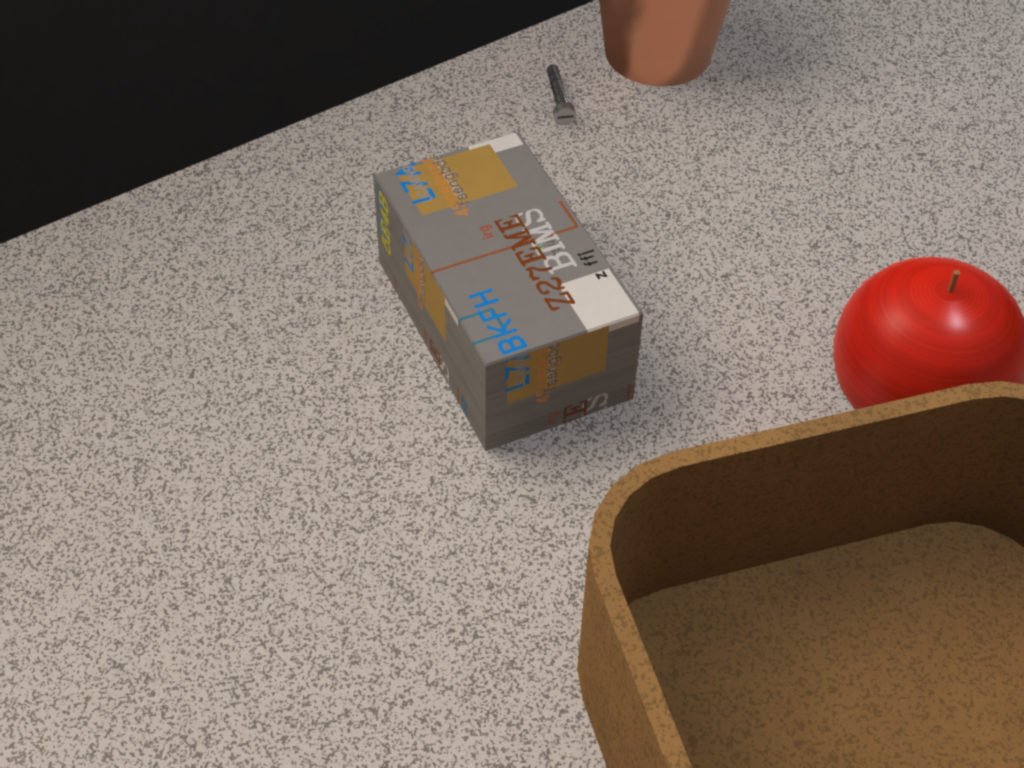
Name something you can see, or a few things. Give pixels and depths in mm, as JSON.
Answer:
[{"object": "box", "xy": [506, 289], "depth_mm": 626}]

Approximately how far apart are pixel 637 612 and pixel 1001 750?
0.137 meters

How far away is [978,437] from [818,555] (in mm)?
77

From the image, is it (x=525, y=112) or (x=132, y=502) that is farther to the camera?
(x=525, y=112)

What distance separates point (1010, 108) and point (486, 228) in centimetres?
30.1

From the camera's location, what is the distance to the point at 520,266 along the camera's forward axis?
2.080ft

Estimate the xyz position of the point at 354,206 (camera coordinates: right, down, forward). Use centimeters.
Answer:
(-7.3, -8.2, 73.2)

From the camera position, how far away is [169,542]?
2.006 feet

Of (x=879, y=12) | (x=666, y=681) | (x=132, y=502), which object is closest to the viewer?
(x=666, y=681)

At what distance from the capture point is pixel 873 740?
558 millimetres

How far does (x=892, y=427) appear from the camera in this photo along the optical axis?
1.830ft

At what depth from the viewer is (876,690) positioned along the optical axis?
57.1 cm

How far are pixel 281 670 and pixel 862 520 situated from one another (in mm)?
225

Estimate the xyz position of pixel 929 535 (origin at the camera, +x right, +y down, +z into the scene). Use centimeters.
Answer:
(16.2, 5.9, 61.5)

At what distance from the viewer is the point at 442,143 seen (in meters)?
0.761

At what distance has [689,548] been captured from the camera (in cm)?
58.0

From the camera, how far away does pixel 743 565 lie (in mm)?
601

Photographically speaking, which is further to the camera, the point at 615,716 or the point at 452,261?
the point at 452,261
